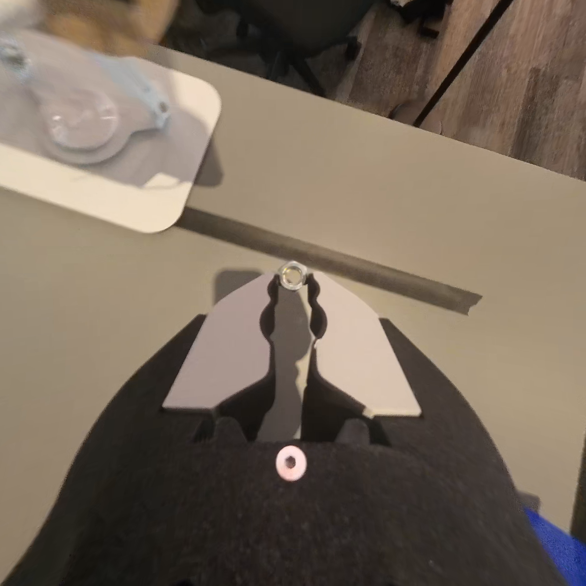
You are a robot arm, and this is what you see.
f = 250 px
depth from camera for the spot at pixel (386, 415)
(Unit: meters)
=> I'd estimate 0.062 m.
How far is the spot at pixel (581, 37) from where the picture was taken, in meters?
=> Close to 1.161 m.
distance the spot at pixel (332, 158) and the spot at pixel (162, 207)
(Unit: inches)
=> The distance is about 7.0 in.
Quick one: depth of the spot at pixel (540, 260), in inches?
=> 10.2 in from the camera.
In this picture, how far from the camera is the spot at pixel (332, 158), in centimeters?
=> I'd say 25.7 cm.
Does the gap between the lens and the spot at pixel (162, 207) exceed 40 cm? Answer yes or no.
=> No.
